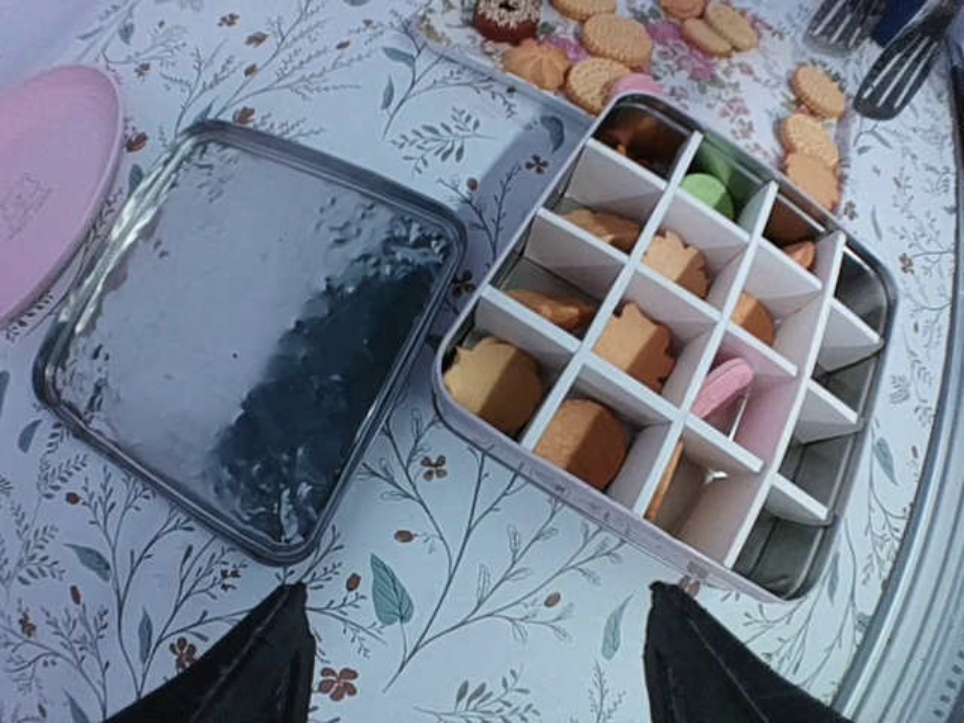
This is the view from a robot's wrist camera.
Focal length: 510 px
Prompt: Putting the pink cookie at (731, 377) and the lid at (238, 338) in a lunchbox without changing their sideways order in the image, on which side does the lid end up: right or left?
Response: Left.

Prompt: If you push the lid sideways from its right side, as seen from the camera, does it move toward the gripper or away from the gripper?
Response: Away from the gripper.

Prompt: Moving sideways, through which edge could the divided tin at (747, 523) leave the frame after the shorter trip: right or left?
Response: Right.

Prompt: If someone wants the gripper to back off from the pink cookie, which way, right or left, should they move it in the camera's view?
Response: Left.

